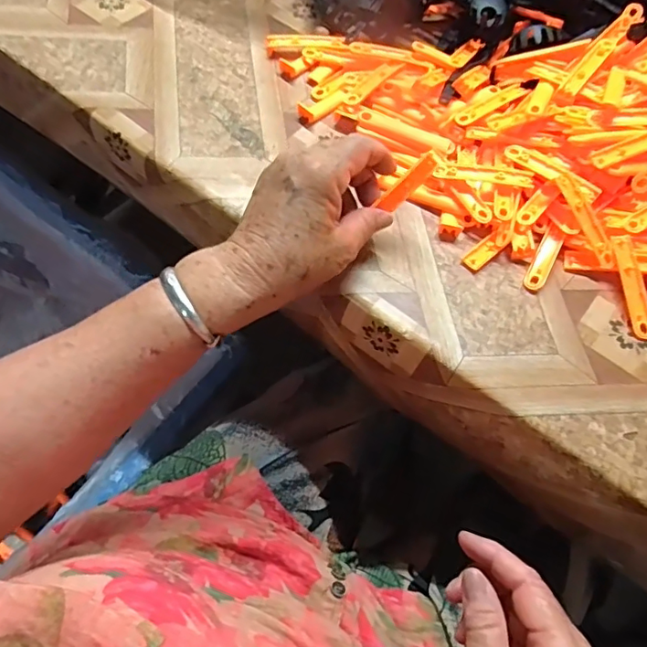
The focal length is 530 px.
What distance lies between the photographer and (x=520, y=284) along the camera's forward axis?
38.7 cm

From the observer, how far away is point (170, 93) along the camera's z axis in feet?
1.466

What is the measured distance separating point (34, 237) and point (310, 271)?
2.362 ft

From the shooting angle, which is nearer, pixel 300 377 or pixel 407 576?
pixel 407 576

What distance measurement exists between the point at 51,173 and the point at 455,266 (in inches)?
40.53

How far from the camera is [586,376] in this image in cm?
35.7

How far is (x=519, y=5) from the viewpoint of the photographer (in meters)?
0.500

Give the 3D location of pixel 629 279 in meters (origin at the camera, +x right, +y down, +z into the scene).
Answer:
(0.222, -0.032, 0.383)

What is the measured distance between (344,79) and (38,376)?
0.342 metres

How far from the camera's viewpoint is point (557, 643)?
0.266 meters

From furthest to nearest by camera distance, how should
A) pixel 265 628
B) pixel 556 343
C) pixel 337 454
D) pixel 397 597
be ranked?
pixel 337 454
pixel 397 597
pixel 556 343
pixel 265 628

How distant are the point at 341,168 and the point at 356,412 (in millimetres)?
256

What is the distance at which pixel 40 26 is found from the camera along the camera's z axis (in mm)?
466

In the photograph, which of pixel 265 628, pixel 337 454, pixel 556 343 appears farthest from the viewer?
pixel 337 454

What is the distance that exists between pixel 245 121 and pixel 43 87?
175 mm

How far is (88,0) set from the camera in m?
0.489

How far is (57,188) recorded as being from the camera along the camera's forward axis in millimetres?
1146

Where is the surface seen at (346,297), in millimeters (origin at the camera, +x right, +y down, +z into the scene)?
(16, -18, 374)

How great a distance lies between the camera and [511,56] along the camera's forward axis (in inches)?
17.91

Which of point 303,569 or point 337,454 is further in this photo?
point 337,454

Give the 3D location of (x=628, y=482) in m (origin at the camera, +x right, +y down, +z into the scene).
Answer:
(0.188, 0.098, 0.325)

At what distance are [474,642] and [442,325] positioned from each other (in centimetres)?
18.8

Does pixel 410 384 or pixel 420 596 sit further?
pixel 420 596
